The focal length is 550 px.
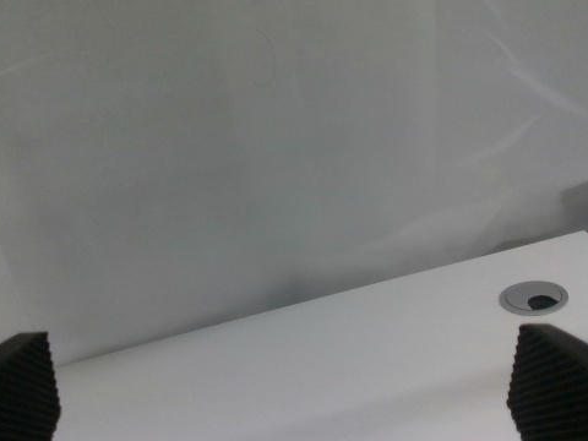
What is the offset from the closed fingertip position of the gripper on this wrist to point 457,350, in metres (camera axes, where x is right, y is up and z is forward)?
(0.136, -0.076, 0.354)

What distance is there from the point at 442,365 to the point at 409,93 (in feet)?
0.92

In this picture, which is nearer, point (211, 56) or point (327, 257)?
point (211, 56)

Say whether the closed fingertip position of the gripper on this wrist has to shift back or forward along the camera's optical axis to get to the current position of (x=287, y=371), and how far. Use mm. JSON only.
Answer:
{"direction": "forward", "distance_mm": 383}

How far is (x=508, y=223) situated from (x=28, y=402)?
633 mm

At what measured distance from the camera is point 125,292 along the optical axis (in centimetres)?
60.0

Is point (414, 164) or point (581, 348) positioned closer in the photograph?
point (581, 348)

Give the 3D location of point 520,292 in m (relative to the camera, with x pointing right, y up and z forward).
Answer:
(0.210, -0.067, 0.534)

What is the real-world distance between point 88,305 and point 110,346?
5.5 centimetres

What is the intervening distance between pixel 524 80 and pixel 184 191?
381mm

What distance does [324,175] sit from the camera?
23.53 inches

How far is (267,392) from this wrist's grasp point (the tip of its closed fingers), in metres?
0.38

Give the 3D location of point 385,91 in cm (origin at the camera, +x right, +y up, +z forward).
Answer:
(9.4, 13.4, 58.2)

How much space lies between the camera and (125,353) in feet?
1.98

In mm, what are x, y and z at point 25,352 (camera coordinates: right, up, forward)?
(-52, -25, 104)

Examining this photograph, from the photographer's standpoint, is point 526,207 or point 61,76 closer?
point 61,76

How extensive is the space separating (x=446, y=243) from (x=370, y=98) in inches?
7.65

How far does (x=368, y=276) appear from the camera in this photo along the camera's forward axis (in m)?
0.65

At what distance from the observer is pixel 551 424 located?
0.11 metres

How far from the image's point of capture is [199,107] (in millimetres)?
551

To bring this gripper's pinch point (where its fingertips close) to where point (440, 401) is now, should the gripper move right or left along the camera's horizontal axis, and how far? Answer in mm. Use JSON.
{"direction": "right", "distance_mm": 109}

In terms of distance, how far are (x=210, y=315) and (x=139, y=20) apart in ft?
1.05

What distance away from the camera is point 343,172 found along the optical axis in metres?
0.60

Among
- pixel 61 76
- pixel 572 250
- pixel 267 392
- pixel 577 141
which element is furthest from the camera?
pixel 577 141

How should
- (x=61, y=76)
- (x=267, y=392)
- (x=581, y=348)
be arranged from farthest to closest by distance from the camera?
1. (x=61, y=76)
2. (x=267, y=392)
3. (x=581, y=348)

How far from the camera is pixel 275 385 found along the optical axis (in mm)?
486

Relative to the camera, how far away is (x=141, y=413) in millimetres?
496
